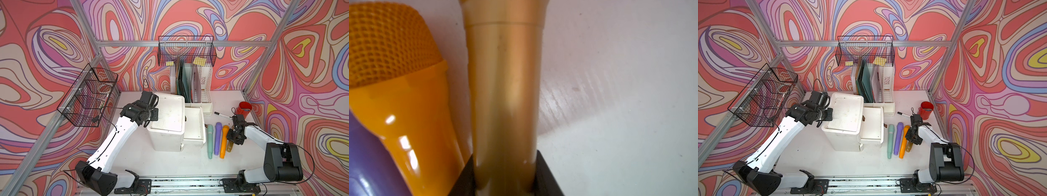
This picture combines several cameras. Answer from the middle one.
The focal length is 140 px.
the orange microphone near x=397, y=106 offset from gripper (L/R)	left 0.047m
